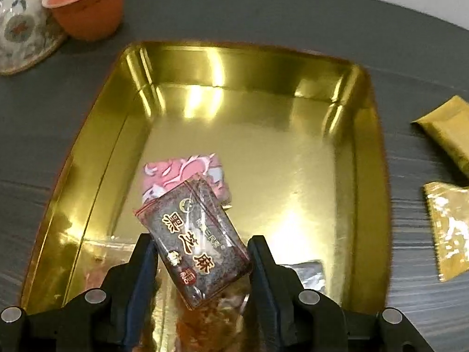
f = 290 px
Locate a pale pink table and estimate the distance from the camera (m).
I don't see the pale pink table anywhere in the frame.
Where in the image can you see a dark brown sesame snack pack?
(193,241)
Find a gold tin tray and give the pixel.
(363,140)
